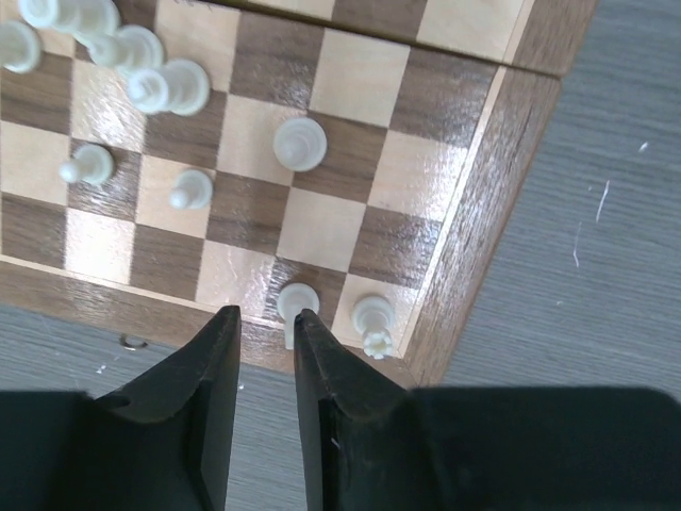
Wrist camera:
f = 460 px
[request] From this vantage point, how far off is the small cream pawn at (193, 192)? A rough figure will do.
[reply] ~17 centimetres
[request] Please determine how far apart the white pawn at (88, 167) and the small cream pawn at (193, 192) are. A rough figure will do.
[reply] ~4 centimetres
